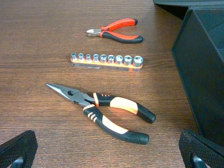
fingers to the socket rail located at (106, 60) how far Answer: 6.8 inches
